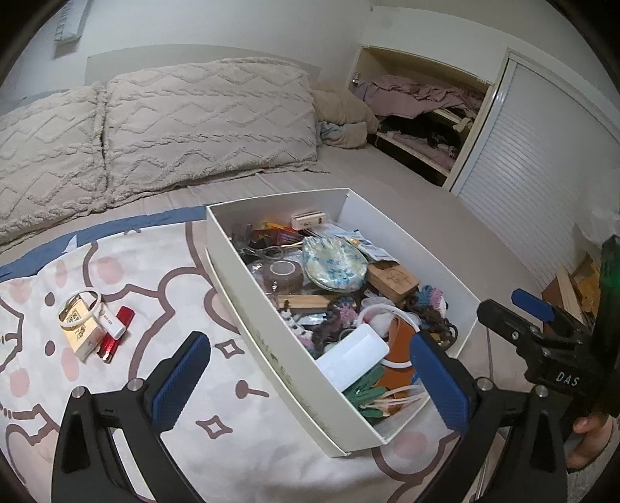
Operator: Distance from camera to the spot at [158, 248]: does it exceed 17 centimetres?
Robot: yes
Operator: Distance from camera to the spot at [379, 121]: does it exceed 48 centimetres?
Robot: yes
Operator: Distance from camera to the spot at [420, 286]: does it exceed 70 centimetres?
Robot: no
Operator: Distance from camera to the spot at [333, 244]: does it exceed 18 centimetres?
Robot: yes
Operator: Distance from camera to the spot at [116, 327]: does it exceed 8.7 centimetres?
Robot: yes
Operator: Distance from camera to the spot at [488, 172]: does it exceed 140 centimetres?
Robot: no
